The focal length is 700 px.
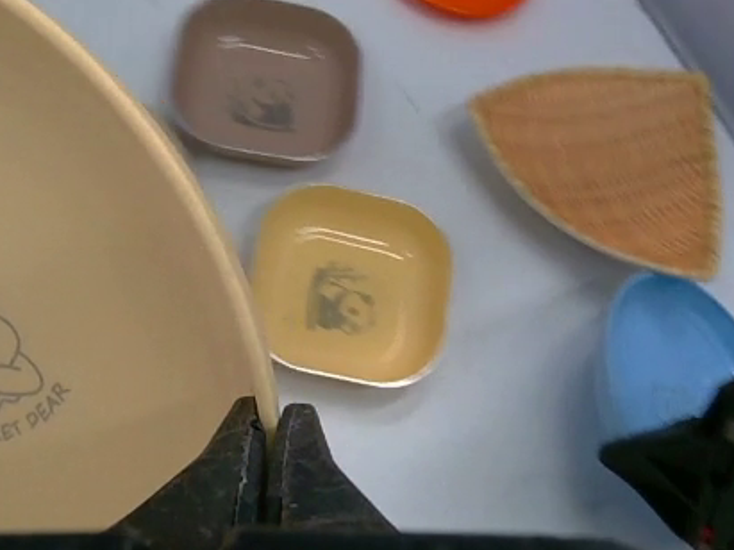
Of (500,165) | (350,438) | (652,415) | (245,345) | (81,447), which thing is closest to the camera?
(245,345)

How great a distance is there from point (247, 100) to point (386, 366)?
0.789ft

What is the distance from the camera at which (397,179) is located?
0.574 m

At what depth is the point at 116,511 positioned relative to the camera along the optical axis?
0.156 m

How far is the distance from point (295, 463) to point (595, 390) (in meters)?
0.441

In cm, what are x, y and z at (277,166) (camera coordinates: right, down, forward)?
(-7.0, -8.3, 55.2)

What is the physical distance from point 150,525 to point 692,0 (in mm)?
799

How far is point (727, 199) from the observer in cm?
64.9

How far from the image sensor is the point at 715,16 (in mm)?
723

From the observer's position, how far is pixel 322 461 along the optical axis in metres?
0.104

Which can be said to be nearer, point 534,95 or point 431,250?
point 431,250

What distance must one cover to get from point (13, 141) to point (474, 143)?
1.616 ft

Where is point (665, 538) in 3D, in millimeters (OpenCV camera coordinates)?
(215, 190, 508)

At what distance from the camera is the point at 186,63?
544 millimetres

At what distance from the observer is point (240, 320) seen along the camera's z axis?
12.4 cm

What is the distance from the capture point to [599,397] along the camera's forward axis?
501mm

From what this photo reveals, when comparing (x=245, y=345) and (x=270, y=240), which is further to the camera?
(x=270, y=240)

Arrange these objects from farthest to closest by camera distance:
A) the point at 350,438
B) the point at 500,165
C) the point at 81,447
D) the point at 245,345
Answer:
the point at 500,165, the point at 350,438, the point at 81,447, the point at 245,345

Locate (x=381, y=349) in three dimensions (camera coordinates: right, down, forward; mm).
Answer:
(10, 54, 510)

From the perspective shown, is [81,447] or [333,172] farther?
[333,172]

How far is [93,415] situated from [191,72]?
0.441 m

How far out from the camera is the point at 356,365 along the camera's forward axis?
499mm

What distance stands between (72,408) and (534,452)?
411 millimetres
